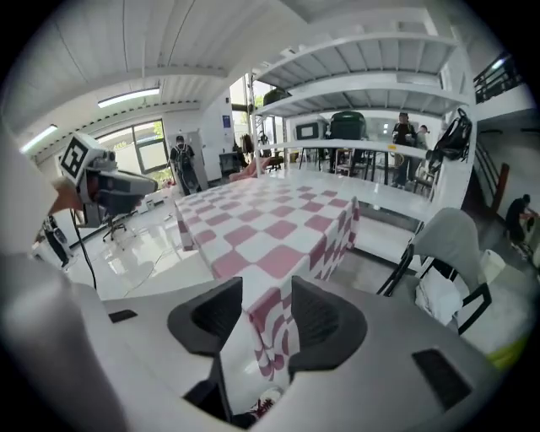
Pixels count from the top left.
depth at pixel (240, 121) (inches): 173
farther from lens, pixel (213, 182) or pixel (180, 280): pixel (213, 182)
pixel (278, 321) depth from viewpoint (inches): 9
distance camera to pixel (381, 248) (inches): 36
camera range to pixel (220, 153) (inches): 157
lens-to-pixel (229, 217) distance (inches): 17
